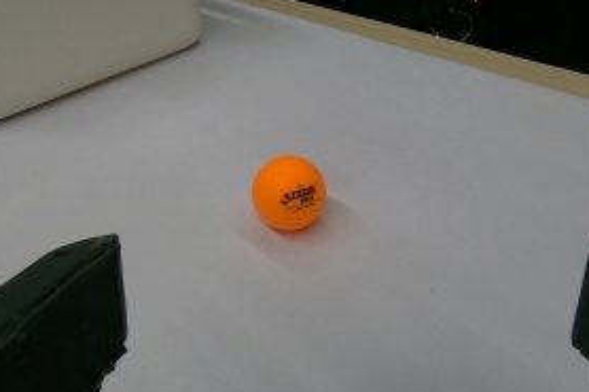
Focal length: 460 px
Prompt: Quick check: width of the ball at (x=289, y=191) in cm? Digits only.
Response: 3.7

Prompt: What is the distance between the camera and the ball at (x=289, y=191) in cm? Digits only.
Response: 22.9

